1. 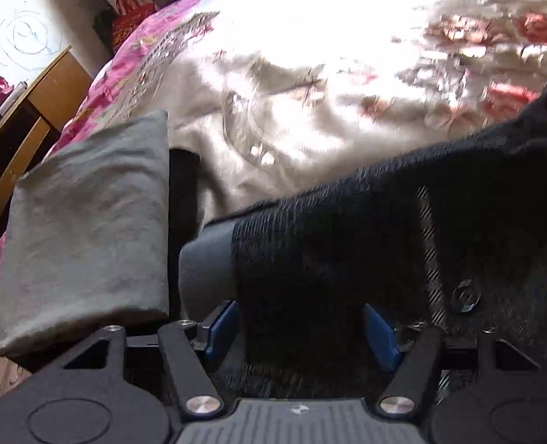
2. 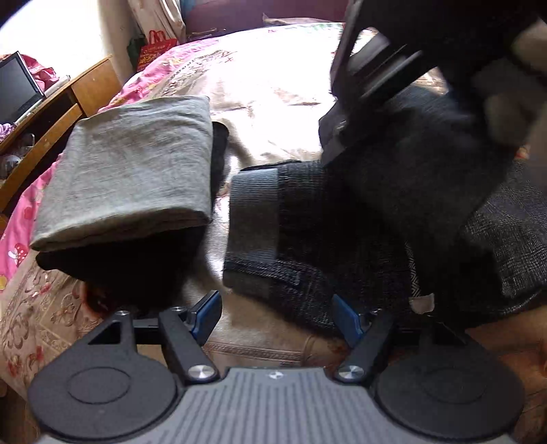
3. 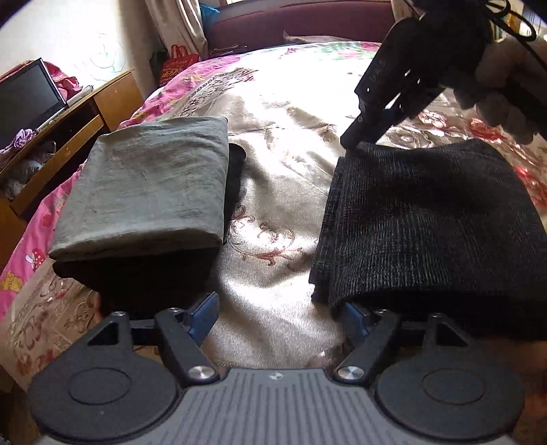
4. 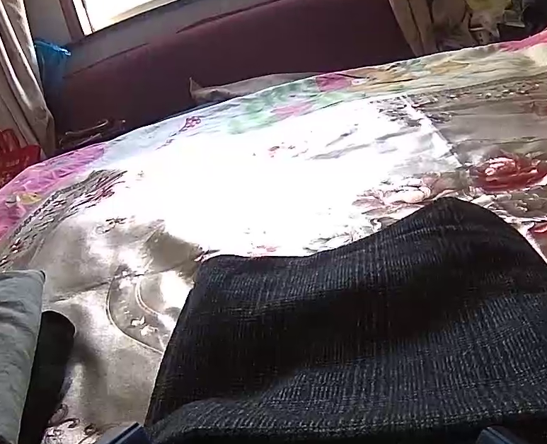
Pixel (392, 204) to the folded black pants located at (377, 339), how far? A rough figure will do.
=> 26 cm.
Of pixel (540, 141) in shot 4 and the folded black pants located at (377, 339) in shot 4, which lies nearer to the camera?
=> The folded black pants located at (377, 339) in shot 4.
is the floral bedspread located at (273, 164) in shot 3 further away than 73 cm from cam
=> No.
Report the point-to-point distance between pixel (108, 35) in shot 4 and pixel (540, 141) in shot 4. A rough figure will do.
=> 226 cm.
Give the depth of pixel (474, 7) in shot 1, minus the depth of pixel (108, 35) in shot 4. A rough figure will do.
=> -205 cm.
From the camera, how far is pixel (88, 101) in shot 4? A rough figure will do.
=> 231 cm.
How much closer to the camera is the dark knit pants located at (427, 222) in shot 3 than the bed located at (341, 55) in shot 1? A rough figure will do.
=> 18 cm.
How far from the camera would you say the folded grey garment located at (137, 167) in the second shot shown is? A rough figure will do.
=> 22 cm.
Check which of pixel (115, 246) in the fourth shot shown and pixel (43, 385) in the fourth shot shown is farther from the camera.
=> Pixel (115, 246) in the fourth shot shown.
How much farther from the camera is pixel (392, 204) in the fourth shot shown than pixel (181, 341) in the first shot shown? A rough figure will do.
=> 40 cm.
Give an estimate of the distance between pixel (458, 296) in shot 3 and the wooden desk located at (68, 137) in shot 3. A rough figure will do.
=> 142 cm.
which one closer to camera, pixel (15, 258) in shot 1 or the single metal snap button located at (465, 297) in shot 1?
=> The single metal snap button located at (465, 297) in shot 1.
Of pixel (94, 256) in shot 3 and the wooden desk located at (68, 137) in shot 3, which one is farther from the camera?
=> The wooden desk located at (68, 137) in shot 3.
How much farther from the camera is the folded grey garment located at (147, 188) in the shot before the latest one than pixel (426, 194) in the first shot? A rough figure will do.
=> 9 cm.
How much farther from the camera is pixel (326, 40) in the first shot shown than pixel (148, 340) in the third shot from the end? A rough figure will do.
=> 28 cm.
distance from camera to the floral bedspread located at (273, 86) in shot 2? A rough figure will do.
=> 39 cm.
